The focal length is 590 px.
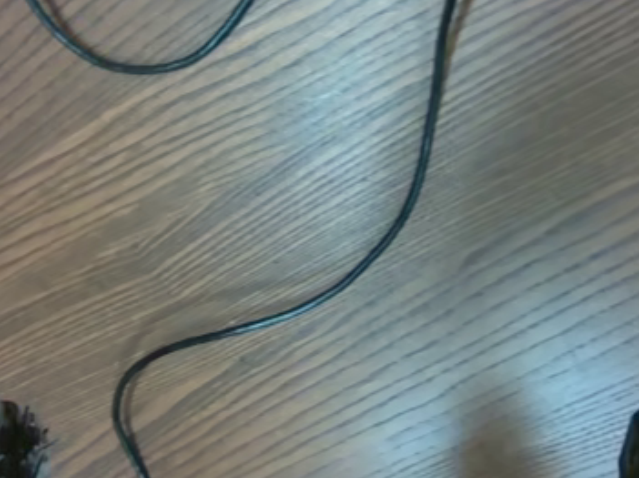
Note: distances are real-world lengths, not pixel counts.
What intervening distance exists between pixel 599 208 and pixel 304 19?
0.593 feet

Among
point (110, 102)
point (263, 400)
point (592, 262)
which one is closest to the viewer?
point (592, 262)

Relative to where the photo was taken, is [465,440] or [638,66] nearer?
[638,66]

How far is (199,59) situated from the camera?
0.317 meters

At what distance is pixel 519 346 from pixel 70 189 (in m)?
0.275

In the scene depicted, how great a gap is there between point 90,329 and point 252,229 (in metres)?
0.129

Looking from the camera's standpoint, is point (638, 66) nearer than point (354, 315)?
Yes

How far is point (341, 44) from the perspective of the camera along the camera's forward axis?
0.990ft

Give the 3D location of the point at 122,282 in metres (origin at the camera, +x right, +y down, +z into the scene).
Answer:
(-0.119, 0.026, 0.364)

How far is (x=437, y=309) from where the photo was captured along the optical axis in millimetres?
330

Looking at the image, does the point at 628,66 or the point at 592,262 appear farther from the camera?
the point at 592,262

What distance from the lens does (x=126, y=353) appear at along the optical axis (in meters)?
0.377

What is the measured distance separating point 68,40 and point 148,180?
0.086 m

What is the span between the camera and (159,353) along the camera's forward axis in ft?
1.161

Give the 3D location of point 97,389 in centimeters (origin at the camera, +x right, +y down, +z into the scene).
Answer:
(-14.3, 9.7, 38.8)

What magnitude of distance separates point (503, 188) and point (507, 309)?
68mm

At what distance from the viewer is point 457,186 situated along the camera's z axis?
310mm

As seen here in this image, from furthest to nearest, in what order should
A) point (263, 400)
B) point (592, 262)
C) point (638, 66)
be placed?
point (263, 400) > point (592, 262) > point (638, 66)

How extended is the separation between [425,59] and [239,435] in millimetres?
253

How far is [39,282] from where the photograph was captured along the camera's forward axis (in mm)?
375

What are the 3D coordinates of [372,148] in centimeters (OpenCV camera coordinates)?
(2.8, -4.9, 31.3)

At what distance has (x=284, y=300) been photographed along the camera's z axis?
1.137 feet

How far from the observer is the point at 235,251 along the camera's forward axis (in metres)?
0.344
